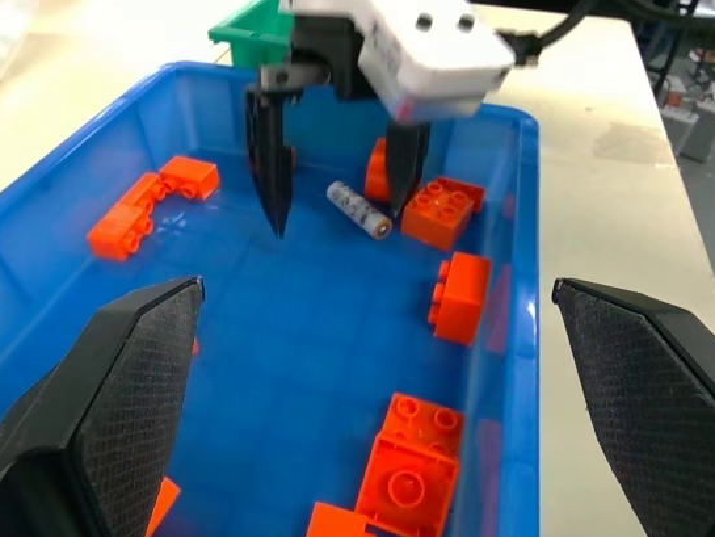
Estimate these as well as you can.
1. How far does point (472, 173) lie from the point of view of this shot?
[a] 0.313 metres
[b] 0.151 metres
a
2. How far into the scene is point (255, 272), counting from the camera?
[a] 0.127 metres
[b] 0.269 metres
b
3. Depth order question: does point (61, 240) come after point (633, 243) going away from the camera?
[a] Yes
[b] No
b
4. Compare the depth of point (217, 114) and point (84, 191). Which is farther?
[a] point (217, 114)
[b] point (84, 191)
a
5. What's the distance from my viewpoint to point (669, 510)?
[a] 0.043 metres
[b] 0.070 metres
b
6. How far are point (255, 272) and point (84, 191) from each other?
[a] 0.029 metres
[b] 0.053 metres
[c] 0.177 metres
[d] 0.097 metres
d
7. Could you work out the distance between point (472, 173) and point (633, 243)?
[a] 0.104 metres
[b] 0.060 metres
[c] 0.182 metres
a
